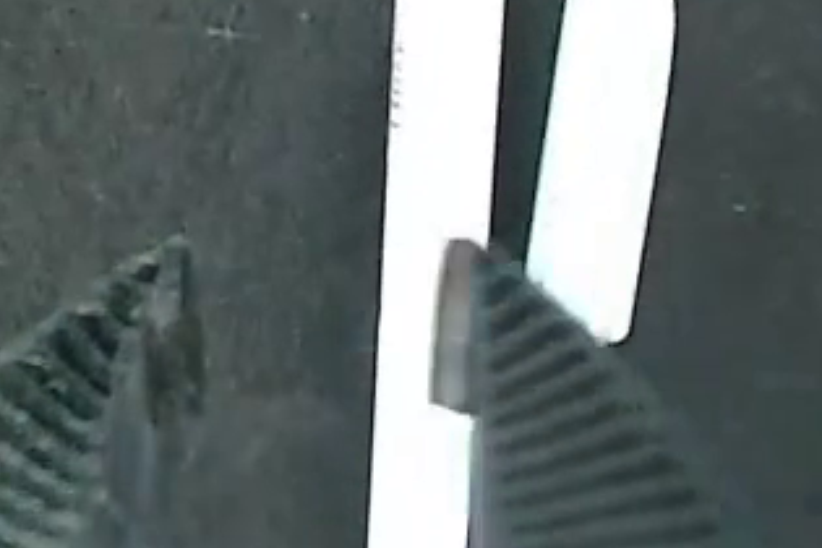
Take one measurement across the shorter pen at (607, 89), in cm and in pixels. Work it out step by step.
Real size ≈ 1.4 cm
Endpoints: (551, 81), (665, 98)
Apparent size = √((665 - 551)² + (98 - 81)²) = 115 px
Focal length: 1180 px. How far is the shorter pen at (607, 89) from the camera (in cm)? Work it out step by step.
Depth = focal length × real size / apparent size = 1180 × 1.4 / 115 = 14.4 cm
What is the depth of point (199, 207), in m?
0.149
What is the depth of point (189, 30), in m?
0.146
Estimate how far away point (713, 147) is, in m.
0.145
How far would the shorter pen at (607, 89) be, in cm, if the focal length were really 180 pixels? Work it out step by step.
Depth = focal length × real size / apparent size = 180 × 1.4 / 115 = 2.2 cm
